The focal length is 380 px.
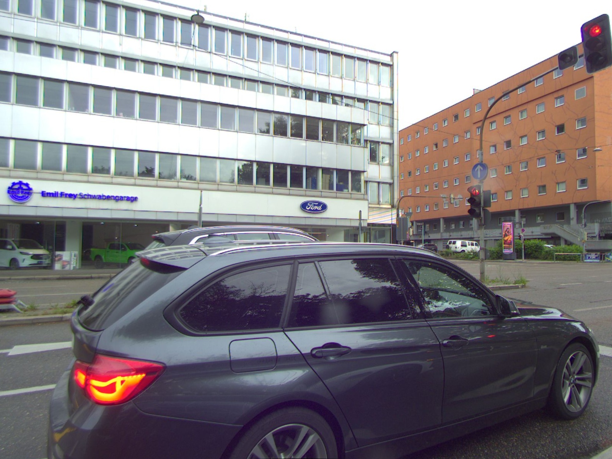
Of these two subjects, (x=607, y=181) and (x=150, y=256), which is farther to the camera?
(x=607, y=181)

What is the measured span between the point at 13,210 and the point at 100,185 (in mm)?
4494

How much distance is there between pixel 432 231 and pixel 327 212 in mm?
54238

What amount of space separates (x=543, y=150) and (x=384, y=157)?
34.4 meters

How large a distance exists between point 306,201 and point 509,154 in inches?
1887

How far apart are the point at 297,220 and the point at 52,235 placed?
23321 millimetres

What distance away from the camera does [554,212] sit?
5733 centimetres

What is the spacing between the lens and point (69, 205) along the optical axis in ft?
70.6

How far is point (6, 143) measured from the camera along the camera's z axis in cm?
2063

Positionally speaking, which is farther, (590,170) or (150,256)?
(590,170)

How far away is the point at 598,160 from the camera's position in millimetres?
49957

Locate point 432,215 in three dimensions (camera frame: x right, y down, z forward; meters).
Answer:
(26.51, -2.75, 79.17)

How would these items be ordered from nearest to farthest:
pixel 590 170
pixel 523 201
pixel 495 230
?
pixel 590 170
pixel 523 201
pixel 495 230

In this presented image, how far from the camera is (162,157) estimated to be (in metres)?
25.3

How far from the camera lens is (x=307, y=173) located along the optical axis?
29518 millimetres

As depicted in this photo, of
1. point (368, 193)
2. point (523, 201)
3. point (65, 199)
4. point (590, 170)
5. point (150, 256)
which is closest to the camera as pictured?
point (150, 256)

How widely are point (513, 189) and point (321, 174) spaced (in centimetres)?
4502

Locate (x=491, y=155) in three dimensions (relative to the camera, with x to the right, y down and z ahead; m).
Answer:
(31.34, -11.97, 63.86)

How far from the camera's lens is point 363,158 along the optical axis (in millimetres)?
28954

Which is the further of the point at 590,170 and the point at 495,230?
the point at 495,230

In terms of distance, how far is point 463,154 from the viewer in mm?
69993

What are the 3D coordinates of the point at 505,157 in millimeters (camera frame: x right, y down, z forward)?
(32415, -11226, 61348)

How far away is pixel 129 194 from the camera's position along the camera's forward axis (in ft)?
74.4
